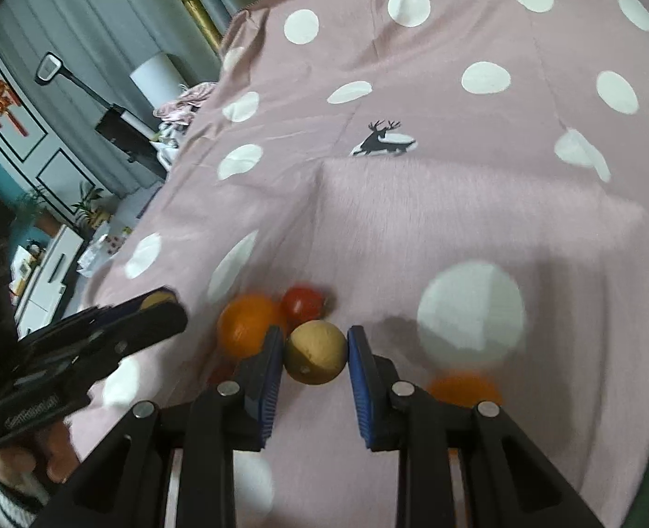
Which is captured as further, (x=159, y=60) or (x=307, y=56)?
(x=159, y=60)

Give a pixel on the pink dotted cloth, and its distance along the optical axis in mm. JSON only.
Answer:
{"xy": [456, 201], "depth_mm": 182}

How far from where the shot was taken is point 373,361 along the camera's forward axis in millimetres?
95

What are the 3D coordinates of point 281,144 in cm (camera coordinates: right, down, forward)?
(-5.6, -15.6, 34.8)

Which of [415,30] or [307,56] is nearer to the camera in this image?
[415,30]

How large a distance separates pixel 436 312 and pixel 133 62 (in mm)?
1536

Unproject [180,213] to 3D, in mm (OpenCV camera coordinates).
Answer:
(-194, -68, 347)

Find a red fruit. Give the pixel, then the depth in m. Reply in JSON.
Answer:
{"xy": [301, 304], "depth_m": 0.181}

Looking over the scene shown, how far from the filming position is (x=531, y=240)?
0.15 meters

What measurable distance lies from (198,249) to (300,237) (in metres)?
0.14

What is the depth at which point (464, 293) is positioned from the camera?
16.4 centimetres

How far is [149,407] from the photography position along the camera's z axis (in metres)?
0.06

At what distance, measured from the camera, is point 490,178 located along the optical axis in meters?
0.17

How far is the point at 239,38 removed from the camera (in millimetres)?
406

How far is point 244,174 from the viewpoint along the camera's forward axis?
334 mm

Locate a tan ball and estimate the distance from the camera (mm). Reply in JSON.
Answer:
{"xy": [315, 352], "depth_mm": 116}

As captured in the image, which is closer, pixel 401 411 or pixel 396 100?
pixel 401 411

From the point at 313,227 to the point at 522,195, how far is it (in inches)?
6.29

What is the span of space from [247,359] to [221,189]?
29.0 centimetres

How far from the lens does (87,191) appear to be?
1634mm
